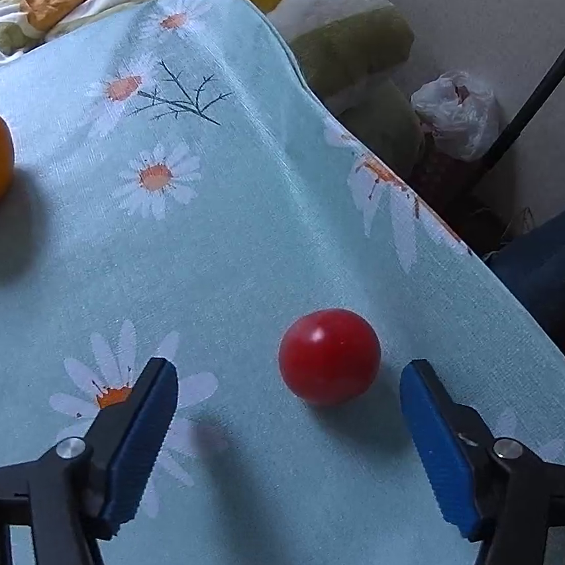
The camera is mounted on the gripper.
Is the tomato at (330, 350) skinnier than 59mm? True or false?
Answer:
true
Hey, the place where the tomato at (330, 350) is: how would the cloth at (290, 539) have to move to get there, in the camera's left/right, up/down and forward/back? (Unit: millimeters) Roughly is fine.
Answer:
right 11mm, then up 65mm, then forward 1mm
